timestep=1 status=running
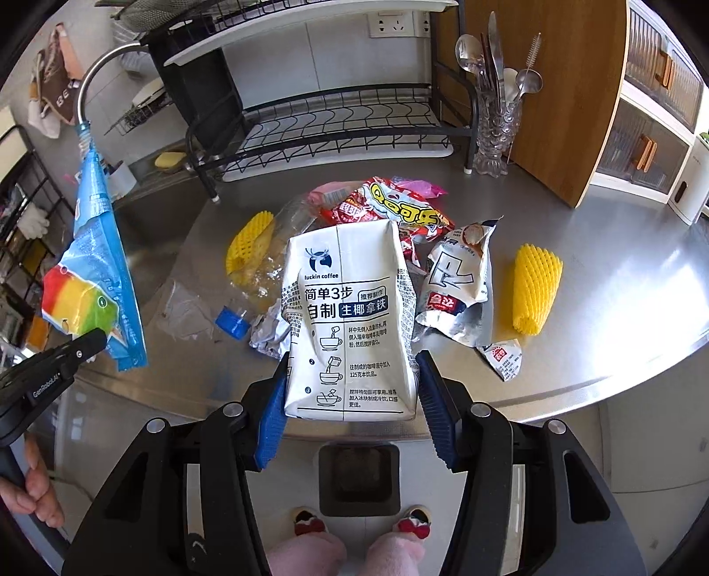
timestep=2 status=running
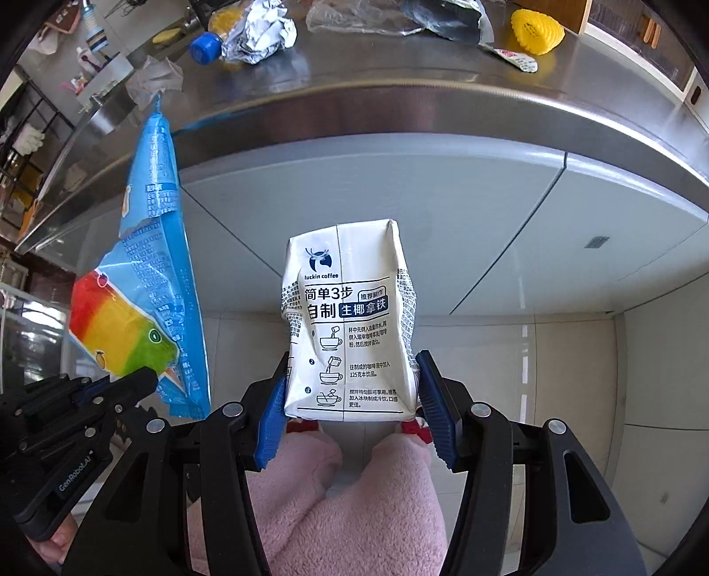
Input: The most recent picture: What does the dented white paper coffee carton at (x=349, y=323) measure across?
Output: 5.0 centimetres or so.
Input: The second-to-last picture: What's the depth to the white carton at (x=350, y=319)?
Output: Roughly 10.5 centimetres.
